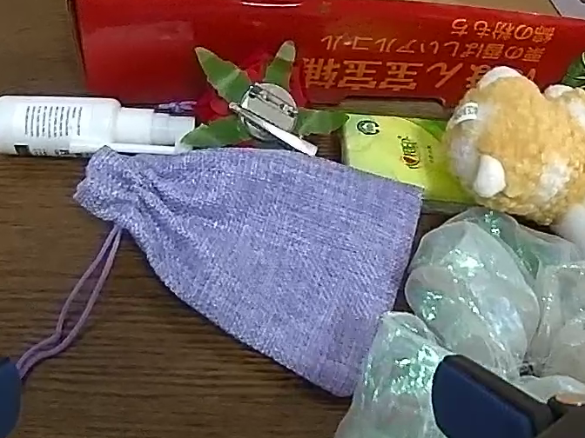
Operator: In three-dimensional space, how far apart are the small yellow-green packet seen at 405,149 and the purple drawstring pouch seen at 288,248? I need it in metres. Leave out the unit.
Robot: 0.078
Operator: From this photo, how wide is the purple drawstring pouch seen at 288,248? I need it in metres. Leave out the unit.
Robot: 0.075
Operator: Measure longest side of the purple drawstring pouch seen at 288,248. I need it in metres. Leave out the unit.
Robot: 0.134
